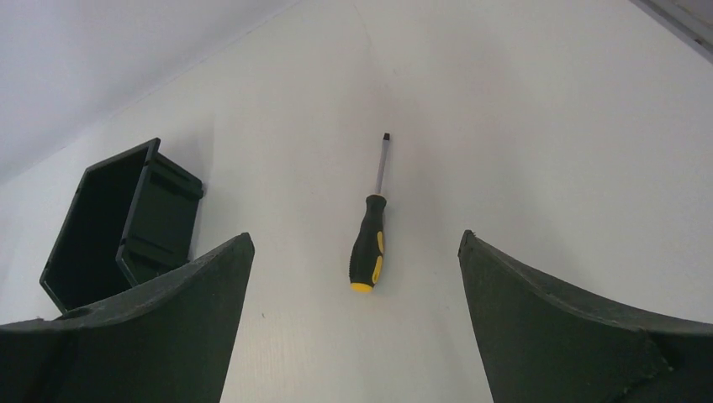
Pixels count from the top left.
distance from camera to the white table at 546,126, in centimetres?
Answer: 27.7 centimetres.
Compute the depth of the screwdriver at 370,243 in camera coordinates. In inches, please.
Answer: 11.0 inches.
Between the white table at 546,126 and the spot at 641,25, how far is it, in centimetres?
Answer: 11.6 centimetres.
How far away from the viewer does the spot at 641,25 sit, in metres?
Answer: 0.286 metres.
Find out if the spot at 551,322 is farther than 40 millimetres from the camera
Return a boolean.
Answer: True
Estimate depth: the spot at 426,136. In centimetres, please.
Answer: 31.8 centimetres.
